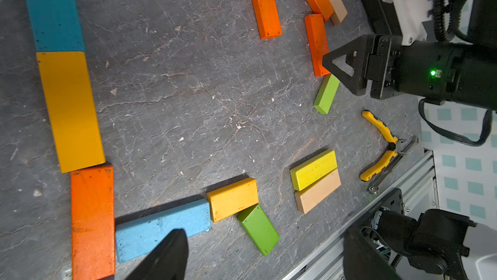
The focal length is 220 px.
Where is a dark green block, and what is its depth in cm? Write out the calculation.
Pixel: (253, 218)
Edge pixels: (250, 236), (270, 222)
Span in the image = sqrt((270 - 250)**2 + (236 - 222)**2) = 24 px
True span ~ 2.9 cm
Distance = focal length * true span / span in the image = 220 * 2.9 / 24 = 26.6 cm
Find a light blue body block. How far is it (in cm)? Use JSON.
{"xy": [141, 233], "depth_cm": 20.4}
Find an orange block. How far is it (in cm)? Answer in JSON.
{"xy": [93, 180], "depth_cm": 18.5}
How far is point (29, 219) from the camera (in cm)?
17.3
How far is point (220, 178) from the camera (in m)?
0.264
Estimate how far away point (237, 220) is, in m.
0.275
